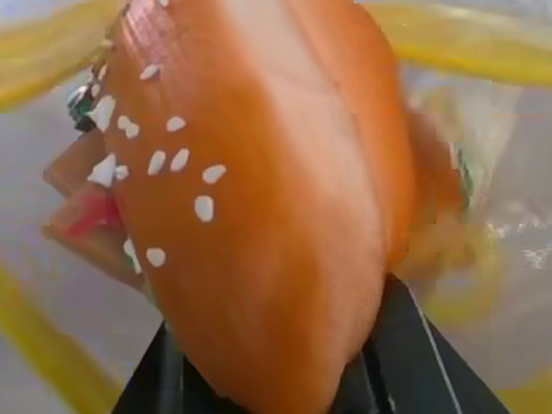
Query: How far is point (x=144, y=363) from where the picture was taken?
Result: about 66 mm
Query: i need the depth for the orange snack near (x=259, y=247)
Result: about 60 mm
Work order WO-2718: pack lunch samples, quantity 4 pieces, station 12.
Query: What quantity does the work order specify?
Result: The work order specifies a quantity of 4 pieces.
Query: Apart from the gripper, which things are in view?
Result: A filled bread roll, white seeds, yellow strips.
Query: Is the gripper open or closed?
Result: The gripper is at least partly open, as its dark fingers are apart.
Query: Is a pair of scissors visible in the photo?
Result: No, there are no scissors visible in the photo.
